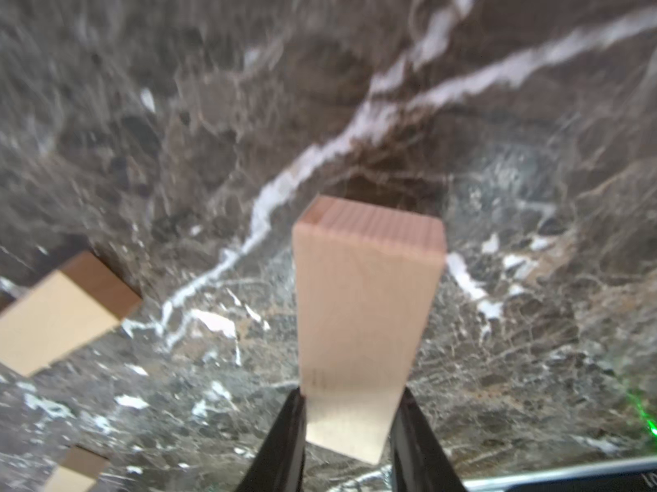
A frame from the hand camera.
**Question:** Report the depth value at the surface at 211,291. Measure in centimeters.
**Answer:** approx. 12.7 cm

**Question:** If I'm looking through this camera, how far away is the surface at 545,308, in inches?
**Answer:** approx. 4.1 in

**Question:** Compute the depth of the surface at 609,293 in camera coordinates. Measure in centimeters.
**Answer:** approx. 9.6 cm

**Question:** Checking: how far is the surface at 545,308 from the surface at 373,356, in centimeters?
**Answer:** approx. 8.3 cm

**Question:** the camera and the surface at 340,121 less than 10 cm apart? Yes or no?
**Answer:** yes

